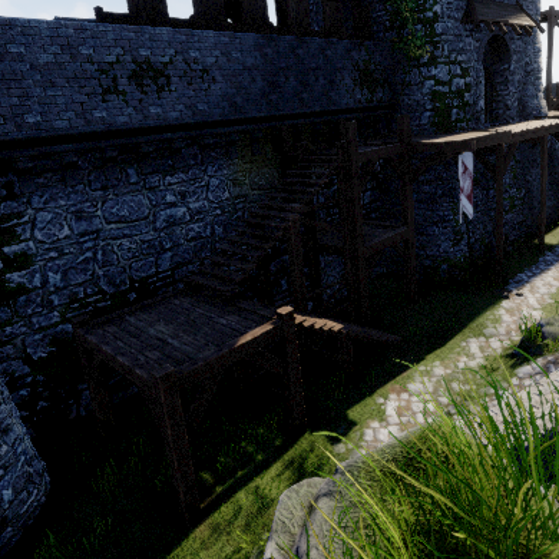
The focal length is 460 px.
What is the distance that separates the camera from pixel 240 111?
14.2 m

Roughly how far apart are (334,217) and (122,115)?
963 centimetres

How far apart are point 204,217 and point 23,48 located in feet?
21.1

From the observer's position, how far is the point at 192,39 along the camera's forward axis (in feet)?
41.6

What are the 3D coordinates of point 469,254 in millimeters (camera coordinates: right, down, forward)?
(8325, -1132, 19420)

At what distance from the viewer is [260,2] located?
1500 cm

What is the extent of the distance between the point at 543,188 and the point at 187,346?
688 inches

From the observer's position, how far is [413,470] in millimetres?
2923

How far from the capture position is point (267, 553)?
3089mm

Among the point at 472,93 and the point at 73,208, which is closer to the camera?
the point at 73,208

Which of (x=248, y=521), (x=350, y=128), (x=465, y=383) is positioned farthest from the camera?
(x=350, y=128)

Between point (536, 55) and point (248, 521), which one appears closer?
point (248, 521)

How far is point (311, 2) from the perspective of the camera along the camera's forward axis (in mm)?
21523

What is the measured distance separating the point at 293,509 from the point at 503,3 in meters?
24.0

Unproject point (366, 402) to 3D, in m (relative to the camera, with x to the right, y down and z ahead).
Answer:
(2.28, 3.10, 12.10)

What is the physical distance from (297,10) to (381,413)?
1416 centimetres

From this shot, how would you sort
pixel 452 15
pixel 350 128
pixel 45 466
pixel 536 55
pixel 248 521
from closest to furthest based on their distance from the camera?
pixel 248 521, pixel 45 466, pixel 350 128, pixel 452 15, pixel 536 55

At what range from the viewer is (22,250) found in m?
11.6

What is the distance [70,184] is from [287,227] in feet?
18.4

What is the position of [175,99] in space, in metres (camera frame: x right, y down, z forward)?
(-2.91, -5.11, 12.73)

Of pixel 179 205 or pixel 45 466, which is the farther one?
pixel 179 205

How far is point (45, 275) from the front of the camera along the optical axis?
1204 centimetres

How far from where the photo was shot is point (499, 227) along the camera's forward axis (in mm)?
17410
